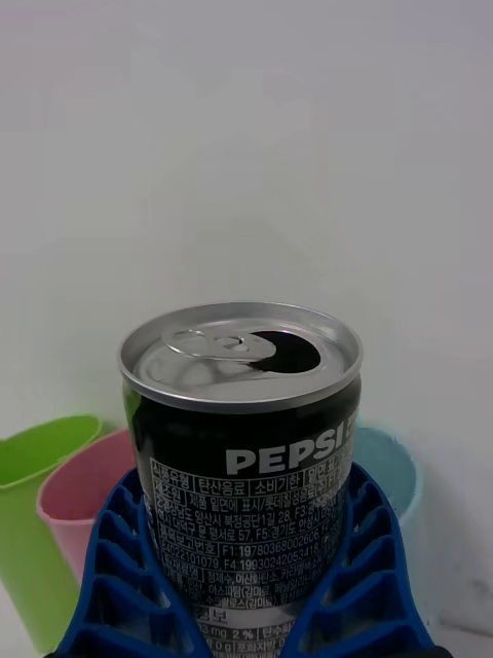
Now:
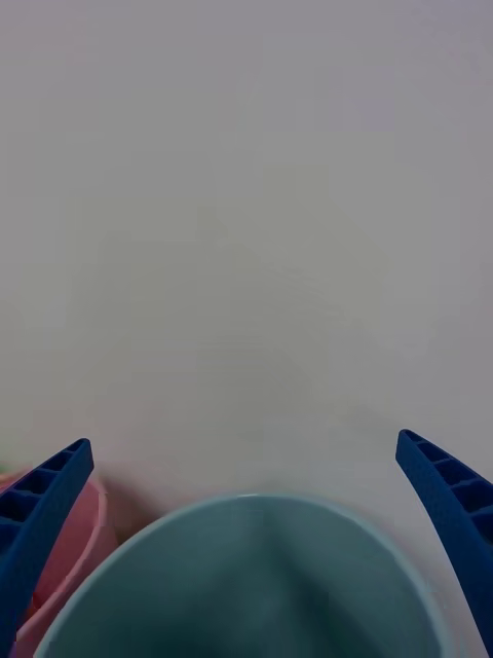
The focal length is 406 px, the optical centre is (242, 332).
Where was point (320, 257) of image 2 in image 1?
[355, 275]
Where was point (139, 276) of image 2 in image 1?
[241, 290]
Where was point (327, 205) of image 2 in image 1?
[358, 245]
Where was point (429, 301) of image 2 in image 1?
[420, 299]
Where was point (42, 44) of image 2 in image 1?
[189, 156]
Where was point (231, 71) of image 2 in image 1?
[302, 172]
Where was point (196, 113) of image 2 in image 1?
[281, 194]
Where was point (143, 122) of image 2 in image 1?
[248, 199]
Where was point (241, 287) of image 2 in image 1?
[307, 294]
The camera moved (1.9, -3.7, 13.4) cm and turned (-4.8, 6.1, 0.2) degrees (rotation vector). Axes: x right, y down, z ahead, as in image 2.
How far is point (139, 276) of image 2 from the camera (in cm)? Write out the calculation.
Same point in image 1: (241, 290)
Lens distortion: small
Without the rotation = (241, 290) rotated by (4.8, -6.1, -0.2) degrees = (197, 255)
Shift in x = 197 - 139 = 58 px
Pixels from centre = 197 - 242 = -45 px
Depth = (focal length × move right - pixels from centre × move ahead) / shift = (406 × 1.9 - (-45) × 13.4) / 58 = (771.4 - (-603)) / 58 = 1374.4 / 58 = 23.7 cm
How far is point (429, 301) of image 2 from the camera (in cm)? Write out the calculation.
Same point in image 1: (420, 299)
Lens distortion: small
Without the rotation = (420, 299) rotated by (4.8, -6.1, -0.2) degrees = (372, 266)
Shift in x = 372 - 429 = -57 px
Pixels from centre = 372 - 242 = 130 px
Depth = (focal length × move right - pixels from centre × move ahead) / shift = (406 × 1.9 - 130 × 13.4) / (-57) = (771.4 - 1742) / (-57) = -970.6 / (-57) = 17.0 cm
